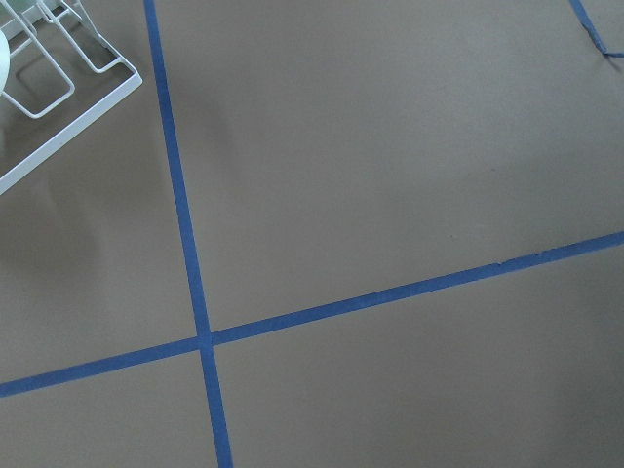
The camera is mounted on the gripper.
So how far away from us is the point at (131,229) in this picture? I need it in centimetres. 36.3cm
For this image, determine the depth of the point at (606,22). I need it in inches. 16.8in
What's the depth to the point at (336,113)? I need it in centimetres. 39.6cm
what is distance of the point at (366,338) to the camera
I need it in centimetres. 33.7cm
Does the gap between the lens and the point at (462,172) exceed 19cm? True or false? true
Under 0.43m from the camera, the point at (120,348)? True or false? true
